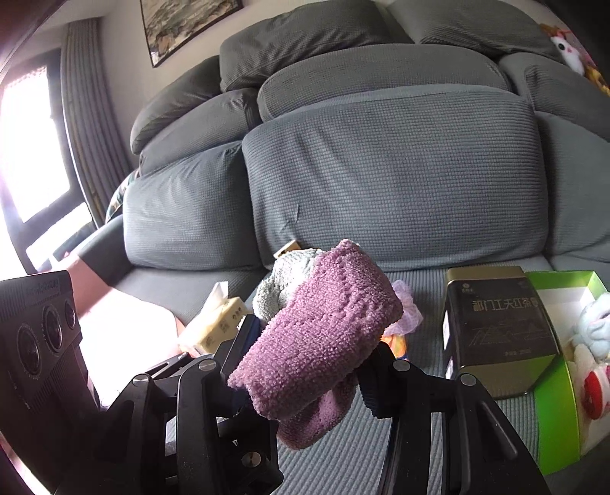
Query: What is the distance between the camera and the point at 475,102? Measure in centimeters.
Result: Roughly 25.6 centimeters.
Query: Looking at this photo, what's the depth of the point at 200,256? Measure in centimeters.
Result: It's 56.0 centimeters away.
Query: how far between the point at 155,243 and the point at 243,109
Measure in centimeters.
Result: About 47.1 centimeters.
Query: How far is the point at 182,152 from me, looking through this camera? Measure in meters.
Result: Around 0.664 meters.
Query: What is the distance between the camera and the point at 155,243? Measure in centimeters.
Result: About 61.7 centimeters from the camera.
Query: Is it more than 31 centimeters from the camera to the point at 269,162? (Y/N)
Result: Y
